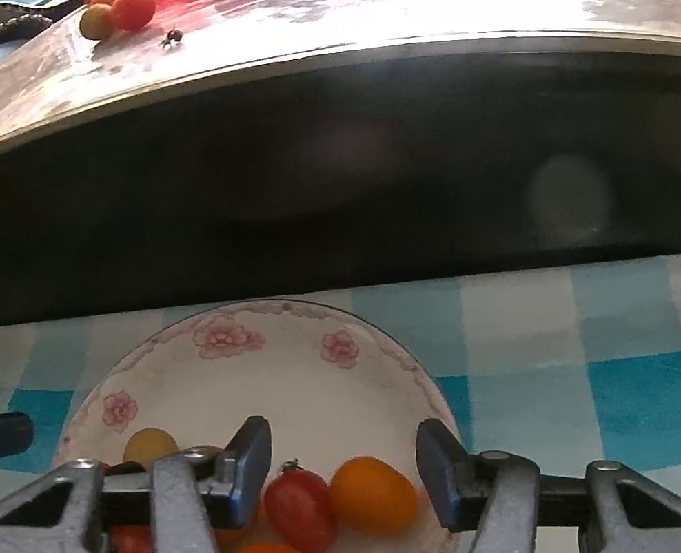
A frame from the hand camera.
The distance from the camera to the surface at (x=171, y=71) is 181mm.
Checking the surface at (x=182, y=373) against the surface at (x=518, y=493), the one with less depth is the surface at (x=518, y=493).
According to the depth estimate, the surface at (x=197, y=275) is 264mm from the camera.
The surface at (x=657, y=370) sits 201mm from the camera.
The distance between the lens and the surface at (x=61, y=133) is 189mm.
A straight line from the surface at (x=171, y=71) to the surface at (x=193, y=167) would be 43mm long.
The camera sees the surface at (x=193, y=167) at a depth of 208mm.
